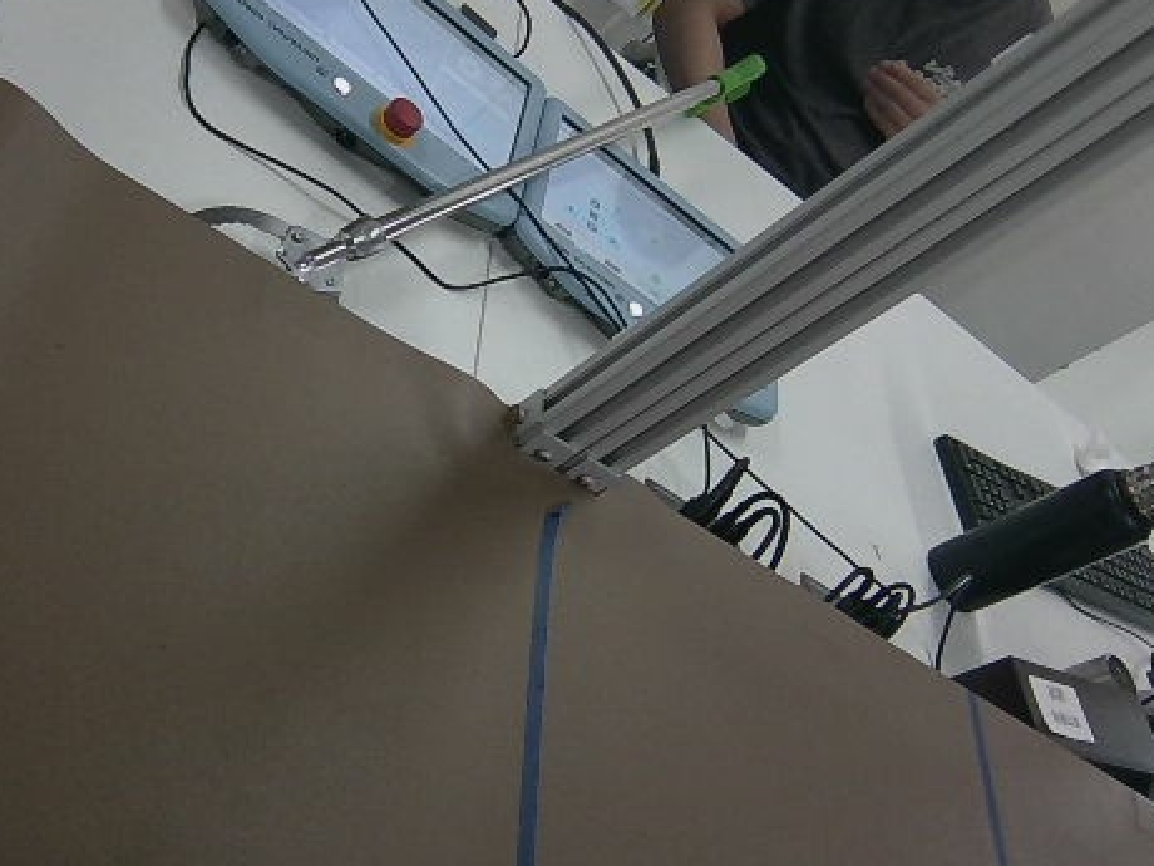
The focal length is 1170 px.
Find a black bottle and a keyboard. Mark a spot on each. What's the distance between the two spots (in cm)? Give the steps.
Black bottle: pixel (1097, 515), depth ≈ 100.8 cm
Keyboard: pixel (1125, 586), depth ≈ 133.7 cm
Offset in the image plane ≈ 25.0 cm
Depth offset = 133.7 - 100.8 = 32.9 cm
Straight-line distance = √(offset in the image plane² + depth offset²) = √(25.0² + 32.9²) = 41.3 cm
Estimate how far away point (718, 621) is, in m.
0.70
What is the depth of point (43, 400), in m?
0.49
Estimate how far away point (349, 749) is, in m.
0.49
